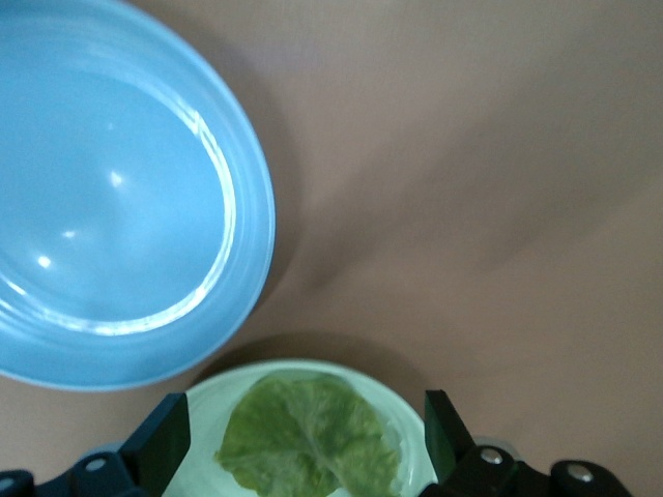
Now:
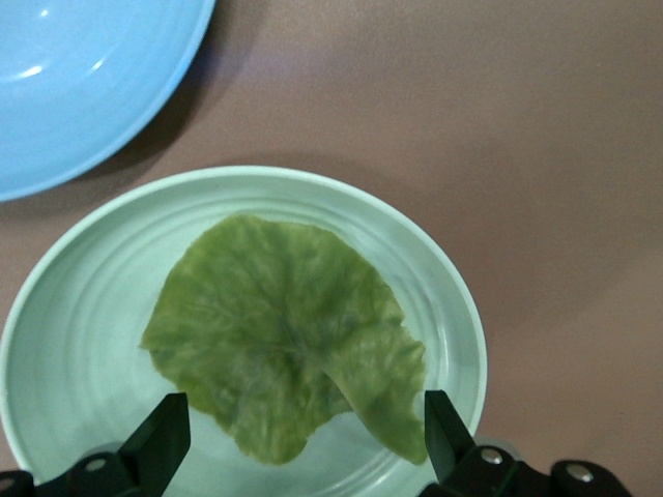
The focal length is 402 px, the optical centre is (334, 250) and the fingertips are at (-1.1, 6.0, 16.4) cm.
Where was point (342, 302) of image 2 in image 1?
[342, 424]
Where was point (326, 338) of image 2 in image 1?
[332, 446]
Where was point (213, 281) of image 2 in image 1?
[259, 413]
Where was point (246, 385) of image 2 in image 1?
[278, 471]
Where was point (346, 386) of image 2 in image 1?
[344, 479]
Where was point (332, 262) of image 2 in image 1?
[335, 401]
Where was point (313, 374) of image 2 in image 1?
[323, 466]
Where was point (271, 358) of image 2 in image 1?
[295, 458]
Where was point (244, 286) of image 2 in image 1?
[278, 416]
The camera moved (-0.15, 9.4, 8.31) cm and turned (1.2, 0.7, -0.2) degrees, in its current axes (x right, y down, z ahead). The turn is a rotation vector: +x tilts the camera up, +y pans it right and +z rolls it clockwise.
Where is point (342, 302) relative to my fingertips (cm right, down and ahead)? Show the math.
In image 1: (342, 424)
Lens distortion: small
With the camera's turn undone = (342, 424) rotated by (-1.2, -0.7, 0.2) degrees = (337, 434)
Shift in y = 434 - 302 = 132 px
Pixels from centre = 434 - 250 = 184 px
Depth = (focal length * move down - pixels from centre * move ahead) / shift = (402 * 9.4 - 184 * 8.31) / 132 = (3778.8 - 1529.04) / 132 = 2249.76 / 132 = 17.0 cm
Right of the camera = (x - centre x) * depth / focal length = (342 - 334) * 17.0 / 402 = 0.3 cm
Down from the camera = (y - centre y) * depth / focal length = (302 - 250) * 17.0 / 402 = 2.2 cm
From the fingertips = (right, down, depth) - fingertips = (0.3, 2.2, 17.0) - (-1.1, 6.0, 16.4) = (1.4, -3.8, 0.6) cm
Between the fingers? no
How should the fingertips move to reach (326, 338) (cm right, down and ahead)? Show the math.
In image 1: (332, 446)
Lens distortion: small
With the camera's turn undone = (332, 446) rotated by (-1.2, -0.7, 0.2) degrees = (326, 457)
Shift in y = 457 - 338 = 119 px
Pixels from centre = 457 - 250 = 207 px
Depth = (focal length * move down - pixels from centre * move ahead) / shift = (402 * 9.4 - 207 * 8.31) / 119 = (3778.8 - 1720.17) / 119 = 2058.63 / 119 = 17.3 cm
Right of the camera = (x - centre x) * depth / focal length = (326 - 334) * 17.3 / 402 = -0.3 cm
Down from the camera = (y - centre y) * depth / focal length = (338 - 250) * 17.3 / 402 = 3.8 cm
From the fingertips = (right, down, depth) - fingertips = (-0.3, 3.8, 17.3) - (-1.1, 6.0, 16.4) = (0.8, -2.2, 0.9) cm
Between the fingers? no
